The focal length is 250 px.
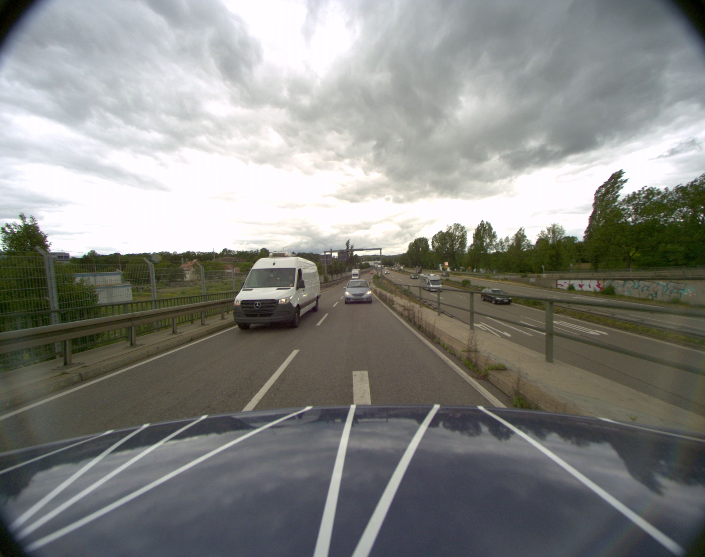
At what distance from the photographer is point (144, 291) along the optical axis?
285 inches

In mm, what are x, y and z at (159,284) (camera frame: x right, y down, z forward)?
(-6144, 94, 7820)

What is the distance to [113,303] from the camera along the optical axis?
637 cm

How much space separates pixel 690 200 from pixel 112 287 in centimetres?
5758

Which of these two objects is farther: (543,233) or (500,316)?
(543,233)

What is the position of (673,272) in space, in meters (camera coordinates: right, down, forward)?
(41.06, -1.17, 31.83)

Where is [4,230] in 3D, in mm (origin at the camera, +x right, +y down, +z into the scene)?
(-9068, -1319, 6425)

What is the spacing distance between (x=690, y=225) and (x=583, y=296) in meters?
13.2

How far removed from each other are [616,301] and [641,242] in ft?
68.9

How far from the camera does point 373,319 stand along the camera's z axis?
31.9ft

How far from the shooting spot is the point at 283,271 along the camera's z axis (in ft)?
29.7

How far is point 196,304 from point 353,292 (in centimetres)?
861

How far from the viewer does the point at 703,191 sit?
95.3 ft

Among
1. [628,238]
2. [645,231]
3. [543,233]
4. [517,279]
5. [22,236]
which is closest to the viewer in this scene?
[22,236]

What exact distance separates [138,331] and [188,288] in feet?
11.8

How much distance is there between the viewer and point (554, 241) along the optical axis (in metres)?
61.0

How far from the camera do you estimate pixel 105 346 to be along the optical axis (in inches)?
229

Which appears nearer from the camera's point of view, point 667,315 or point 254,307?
point 254,307

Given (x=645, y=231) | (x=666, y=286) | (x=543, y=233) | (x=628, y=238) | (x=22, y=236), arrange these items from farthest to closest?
(x=543, y=233) > (x=628, y=238) > (x=645, y=231) > (x=666, y=286) > (x=22, y=236)

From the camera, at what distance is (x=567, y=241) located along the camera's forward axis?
193ft

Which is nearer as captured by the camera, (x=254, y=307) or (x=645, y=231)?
(x=254, y=307)

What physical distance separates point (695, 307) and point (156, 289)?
43.1m

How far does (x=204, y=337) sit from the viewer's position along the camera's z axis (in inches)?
298
